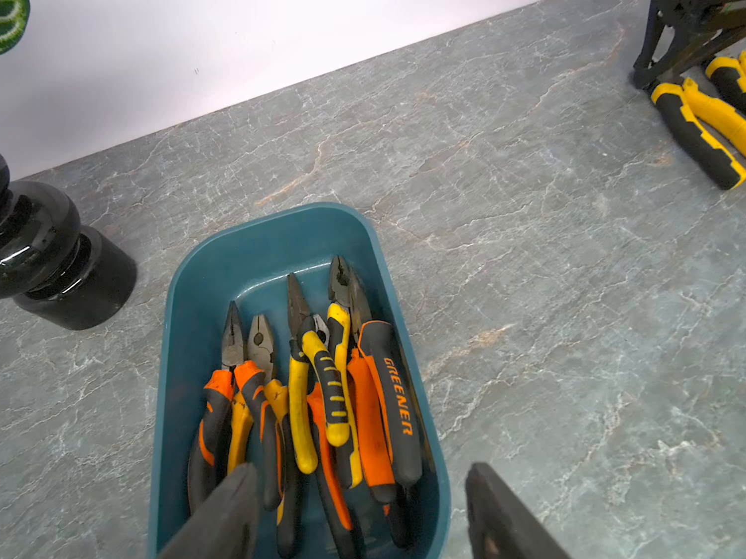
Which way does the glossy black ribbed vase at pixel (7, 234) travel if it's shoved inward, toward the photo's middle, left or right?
Right.
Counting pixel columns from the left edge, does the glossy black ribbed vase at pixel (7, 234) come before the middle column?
Yes.
